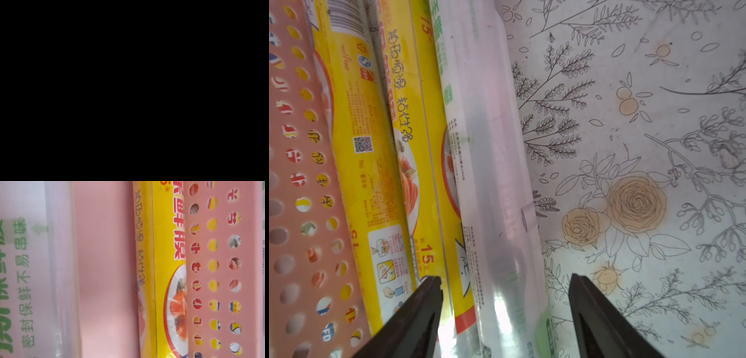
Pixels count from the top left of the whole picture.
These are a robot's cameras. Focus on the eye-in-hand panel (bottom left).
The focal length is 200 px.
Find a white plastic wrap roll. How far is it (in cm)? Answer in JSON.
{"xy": [22, 260], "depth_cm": 8.7}
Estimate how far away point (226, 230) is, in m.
0.147
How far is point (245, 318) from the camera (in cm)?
14.4
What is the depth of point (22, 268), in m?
0.087
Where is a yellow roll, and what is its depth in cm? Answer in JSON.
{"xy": [162, 260], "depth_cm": 15.3}
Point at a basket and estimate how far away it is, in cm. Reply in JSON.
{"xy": [224, 279], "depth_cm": 15.2}
